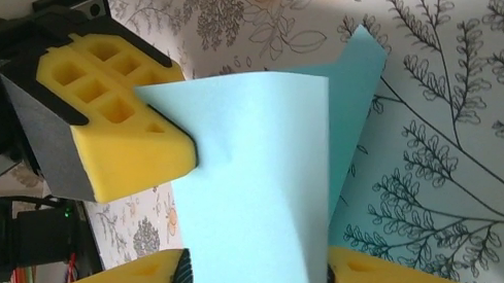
Along the approach direction, how far must the gripper still advance to reach the blue paper near (355, 72)?
Options: 4 centimetres | 3 centimetres
Answer: 4 centimetres
need to line the fingers up with the blue paper near (355, 72), which way, left or right?
Options: right | left
Answer: right
Please tell me if, in the camera image, the end effector must shift up or down to be aimed at the blue paper near (355, 72).
Options: up | down
Answer: up
